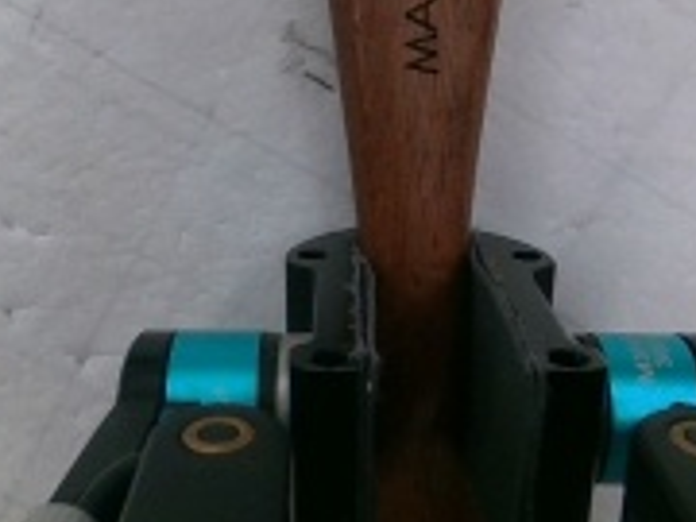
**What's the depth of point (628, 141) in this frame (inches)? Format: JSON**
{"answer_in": 4.1}

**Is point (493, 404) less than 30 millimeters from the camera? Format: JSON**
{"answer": false}

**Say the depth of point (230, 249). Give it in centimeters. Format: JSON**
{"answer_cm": 10.7}

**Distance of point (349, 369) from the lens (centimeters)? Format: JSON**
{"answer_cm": 6.8}

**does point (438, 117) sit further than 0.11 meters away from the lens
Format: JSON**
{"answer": false}

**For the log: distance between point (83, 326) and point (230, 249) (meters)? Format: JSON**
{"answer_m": 0.022}

